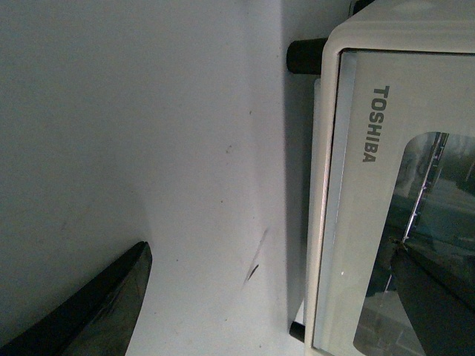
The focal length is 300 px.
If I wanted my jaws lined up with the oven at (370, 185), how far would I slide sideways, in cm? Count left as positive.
-6.4
